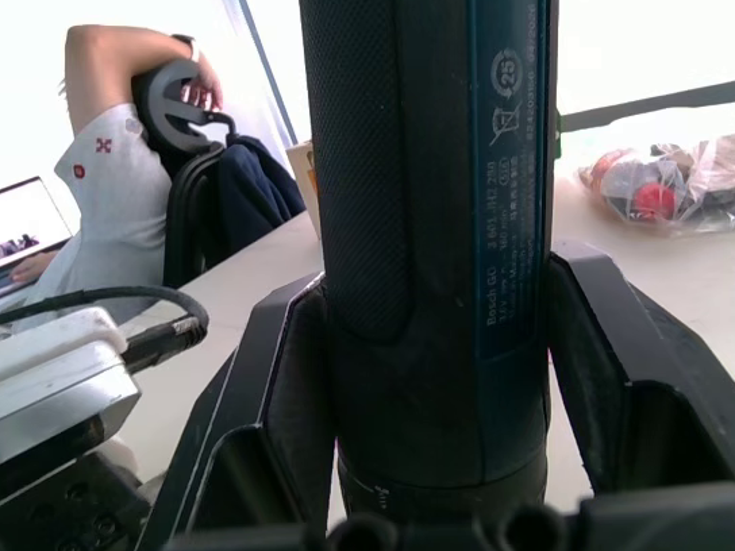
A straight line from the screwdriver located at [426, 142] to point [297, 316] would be 0.032 m long.
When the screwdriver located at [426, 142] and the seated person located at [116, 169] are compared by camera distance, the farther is the seated person.
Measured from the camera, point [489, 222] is 0.070 m away.
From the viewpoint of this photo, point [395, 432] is 0.082 m away.
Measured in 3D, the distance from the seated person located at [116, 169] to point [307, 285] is 0.869 m.
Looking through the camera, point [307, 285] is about 0.088 m away.
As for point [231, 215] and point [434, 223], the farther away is point [231, 215].
